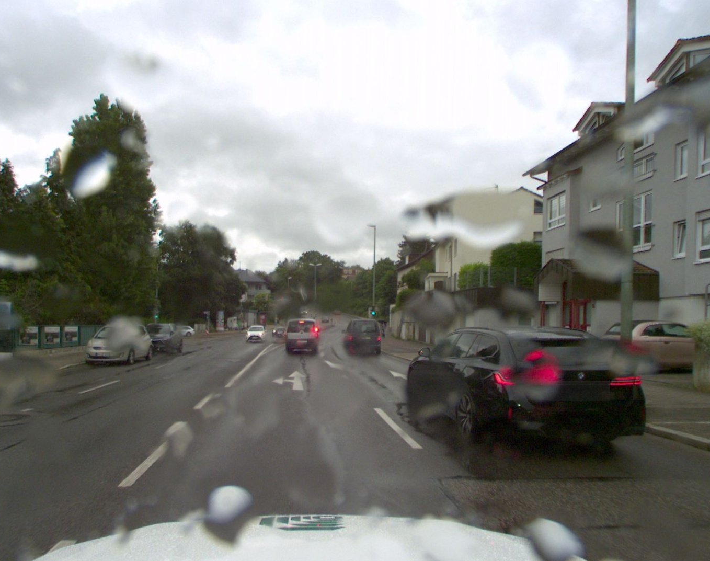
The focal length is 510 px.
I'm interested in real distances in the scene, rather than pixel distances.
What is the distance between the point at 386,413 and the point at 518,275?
22231mm

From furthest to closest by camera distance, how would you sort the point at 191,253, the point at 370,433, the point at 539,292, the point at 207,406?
the point at 191,253, the point at 539,292, the point at 207,406, the point at 370,433

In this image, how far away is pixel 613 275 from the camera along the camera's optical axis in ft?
67.0

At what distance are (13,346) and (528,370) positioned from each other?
61.3 ft

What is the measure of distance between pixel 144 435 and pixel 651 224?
2069cm

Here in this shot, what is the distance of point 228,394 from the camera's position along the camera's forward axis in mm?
10716

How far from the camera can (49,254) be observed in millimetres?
21087

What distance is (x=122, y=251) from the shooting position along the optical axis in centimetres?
2866

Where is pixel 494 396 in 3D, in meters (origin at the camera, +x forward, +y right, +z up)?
(5.64, 1.47, -1.26)

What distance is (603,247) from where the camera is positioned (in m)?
24.4

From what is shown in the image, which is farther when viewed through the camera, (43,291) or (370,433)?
(43,291)

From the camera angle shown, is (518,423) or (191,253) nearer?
(518,423)

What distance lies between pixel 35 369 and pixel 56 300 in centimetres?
498

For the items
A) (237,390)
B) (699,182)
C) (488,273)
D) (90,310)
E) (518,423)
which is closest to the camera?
(518,423)

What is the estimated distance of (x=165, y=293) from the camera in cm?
7184

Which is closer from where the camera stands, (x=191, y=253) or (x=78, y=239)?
(x=78, y=239)

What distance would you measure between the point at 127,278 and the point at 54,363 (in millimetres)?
12150

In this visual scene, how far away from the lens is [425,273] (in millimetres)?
54000

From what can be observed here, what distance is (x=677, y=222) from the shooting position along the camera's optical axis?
2014 centimetres

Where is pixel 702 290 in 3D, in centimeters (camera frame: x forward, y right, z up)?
(1804, 1110, -41)

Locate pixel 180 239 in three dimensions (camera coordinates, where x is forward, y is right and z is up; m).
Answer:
(75.38, -26.99, 6.17)

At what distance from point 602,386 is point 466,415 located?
154cm

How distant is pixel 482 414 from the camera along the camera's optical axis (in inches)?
223
